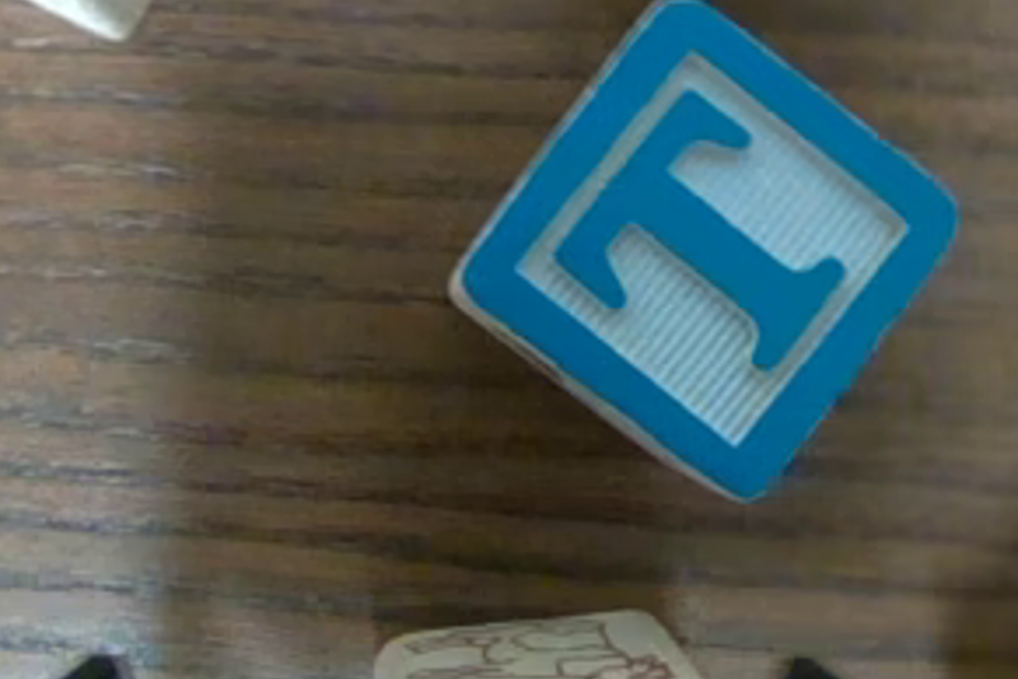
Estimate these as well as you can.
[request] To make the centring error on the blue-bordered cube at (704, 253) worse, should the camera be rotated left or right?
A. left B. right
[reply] A.
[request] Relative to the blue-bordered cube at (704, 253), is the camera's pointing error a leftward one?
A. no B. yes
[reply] B.
